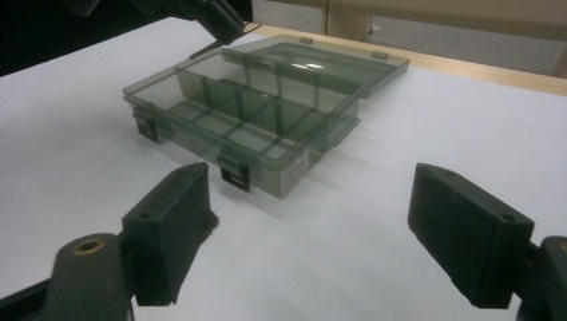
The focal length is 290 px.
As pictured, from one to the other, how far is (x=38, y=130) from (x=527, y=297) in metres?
0.410

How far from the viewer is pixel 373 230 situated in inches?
7.85

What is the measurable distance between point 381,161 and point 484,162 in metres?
0.085

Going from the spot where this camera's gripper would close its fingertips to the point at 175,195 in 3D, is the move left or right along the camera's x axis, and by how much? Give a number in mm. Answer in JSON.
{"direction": "left", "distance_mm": 37}

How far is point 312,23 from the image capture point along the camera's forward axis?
92.59 inches

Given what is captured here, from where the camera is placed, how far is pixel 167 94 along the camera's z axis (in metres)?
0.323

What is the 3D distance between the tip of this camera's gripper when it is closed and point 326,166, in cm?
13.9

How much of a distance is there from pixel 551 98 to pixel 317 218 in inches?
11.58

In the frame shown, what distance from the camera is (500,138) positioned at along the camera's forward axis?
0.263 metres

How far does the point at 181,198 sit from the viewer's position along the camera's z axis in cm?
7.6

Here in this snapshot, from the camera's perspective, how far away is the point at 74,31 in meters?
0.911

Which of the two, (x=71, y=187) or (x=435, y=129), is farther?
(x=435, y=129)

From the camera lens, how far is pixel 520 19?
1.258 meters

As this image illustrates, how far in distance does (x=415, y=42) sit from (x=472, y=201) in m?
2.368

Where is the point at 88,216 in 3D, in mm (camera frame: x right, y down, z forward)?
(-150, 43, 224)

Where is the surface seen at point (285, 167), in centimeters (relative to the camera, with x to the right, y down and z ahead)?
(0.2, 0.5, 20.1)

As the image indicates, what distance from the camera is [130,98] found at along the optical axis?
27.7cm

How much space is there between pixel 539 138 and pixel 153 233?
32.7 centimetres

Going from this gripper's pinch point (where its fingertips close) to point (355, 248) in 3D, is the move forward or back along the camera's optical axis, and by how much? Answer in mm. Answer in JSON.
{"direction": "forward", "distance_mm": 78}

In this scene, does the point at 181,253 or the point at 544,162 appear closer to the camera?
the point at 181,253

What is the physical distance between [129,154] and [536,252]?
0.294 m

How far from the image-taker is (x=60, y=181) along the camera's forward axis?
0.254 metres

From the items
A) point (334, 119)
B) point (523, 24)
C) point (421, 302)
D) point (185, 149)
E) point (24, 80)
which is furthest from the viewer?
point (523, 24)

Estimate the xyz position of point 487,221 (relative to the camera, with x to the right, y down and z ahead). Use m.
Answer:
(0.047, 0.014, 0.066)

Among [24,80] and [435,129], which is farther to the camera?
[24,80]

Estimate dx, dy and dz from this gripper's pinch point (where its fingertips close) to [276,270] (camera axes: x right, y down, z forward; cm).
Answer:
(-1.3, 6.3, 7.0)

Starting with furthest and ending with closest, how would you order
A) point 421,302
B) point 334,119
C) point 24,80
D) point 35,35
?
point 35,35 > point 24,80 > point 334,119 > point 421,302
